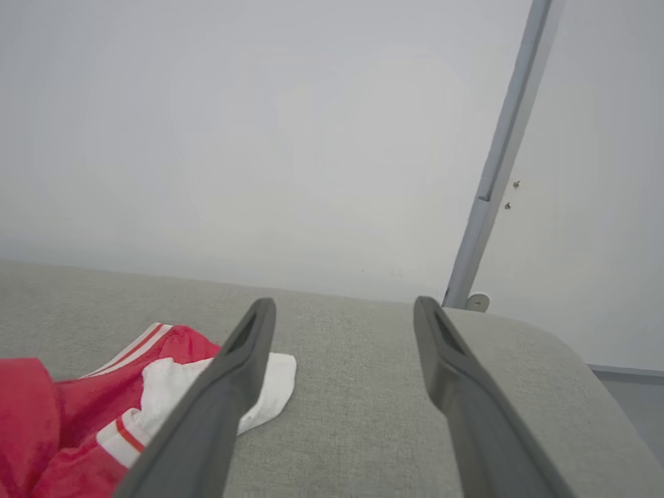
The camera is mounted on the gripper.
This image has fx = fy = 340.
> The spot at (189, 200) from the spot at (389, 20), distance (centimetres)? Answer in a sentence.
The spot at (189, 200) and the spot at (389, 20) sit about 38.4 centimeters from each other.
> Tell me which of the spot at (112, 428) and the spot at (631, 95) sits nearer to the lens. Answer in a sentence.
In the depth comparison of the spot at (112, 428) and the spot at (631, 95), the closer one is the spot at (112, 428).
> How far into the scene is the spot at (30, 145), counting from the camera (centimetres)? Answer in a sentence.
From the viewpoint of this photo, the spot at (30, 145) is 49.8 centimeters away.
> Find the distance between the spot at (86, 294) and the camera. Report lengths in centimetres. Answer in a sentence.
Along the camera's viewing axis, the spot at (86, 294) is 39.0 centimeters out.
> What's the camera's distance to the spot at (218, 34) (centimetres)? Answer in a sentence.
Looking through the camera, the spot at (218, 34) is about 43.7 centimeters away.
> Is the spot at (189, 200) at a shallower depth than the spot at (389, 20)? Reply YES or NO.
NO.
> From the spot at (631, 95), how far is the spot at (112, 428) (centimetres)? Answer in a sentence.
In the real scene, the spot at (631, 95) and the spot at (112, 428) are separated by 75.7 centimeters, point to point.
